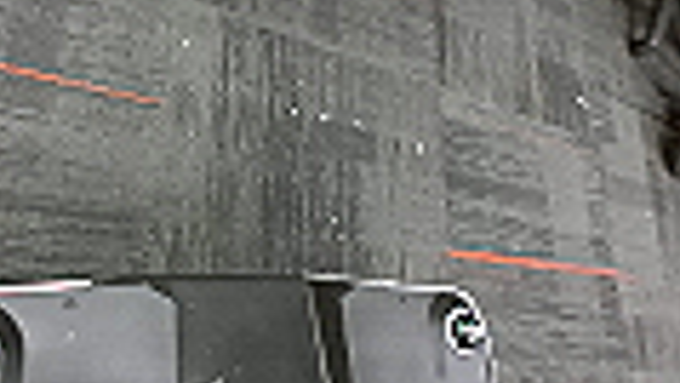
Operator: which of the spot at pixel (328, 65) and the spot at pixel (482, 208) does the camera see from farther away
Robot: The spot at pixel (482, 208) is more distant.
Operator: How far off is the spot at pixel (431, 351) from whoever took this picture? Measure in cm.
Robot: About 64 centimeters from the camera.
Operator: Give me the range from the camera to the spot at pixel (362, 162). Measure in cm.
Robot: About 101 centimeters.
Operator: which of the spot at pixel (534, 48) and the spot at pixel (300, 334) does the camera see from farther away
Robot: The spot at pixel (534, 48) is more distant.
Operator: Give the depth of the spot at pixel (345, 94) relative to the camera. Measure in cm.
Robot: Roughly 102 centimeters.
